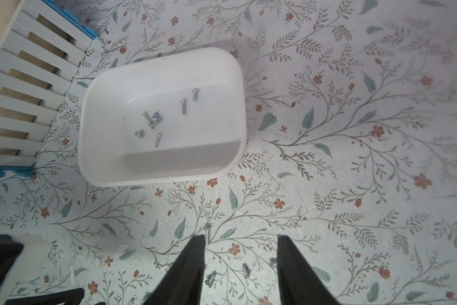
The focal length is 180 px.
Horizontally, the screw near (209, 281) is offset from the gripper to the left.
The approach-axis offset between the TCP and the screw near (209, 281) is 0.082 m.
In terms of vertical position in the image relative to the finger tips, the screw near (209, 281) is further down.
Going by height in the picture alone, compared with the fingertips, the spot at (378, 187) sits higher.
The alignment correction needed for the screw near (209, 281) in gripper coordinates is 0.045 m to the left and 0.185 m down.
